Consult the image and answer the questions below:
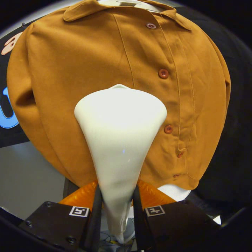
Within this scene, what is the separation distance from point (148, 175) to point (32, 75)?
0.276m

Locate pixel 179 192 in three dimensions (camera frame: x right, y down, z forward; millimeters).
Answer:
(176, 234, 272)

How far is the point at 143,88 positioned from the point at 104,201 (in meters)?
0.163

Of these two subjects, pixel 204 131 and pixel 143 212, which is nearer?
pixel 143 212

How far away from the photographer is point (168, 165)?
0.200m

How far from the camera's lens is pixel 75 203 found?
0.071m

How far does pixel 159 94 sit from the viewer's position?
14.6 cm

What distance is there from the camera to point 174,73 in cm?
13.8

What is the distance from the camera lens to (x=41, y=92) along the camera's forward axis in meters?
0.113

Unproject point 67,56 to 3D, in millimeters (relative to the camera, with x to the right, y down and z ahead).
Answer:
(-70, -101, 104)

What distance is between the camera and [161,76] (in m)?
0.137

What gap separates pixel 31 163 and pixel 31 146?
79 millimetres

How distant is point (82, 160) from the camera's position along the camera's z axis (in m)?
0.153

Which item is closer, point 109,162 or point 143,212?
point 143,212

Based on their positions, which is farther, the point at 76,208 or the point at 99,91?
the point at 99,91

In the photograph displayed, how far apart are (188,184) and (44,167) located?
377 millimetres

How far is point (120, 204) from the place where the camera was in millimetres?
96
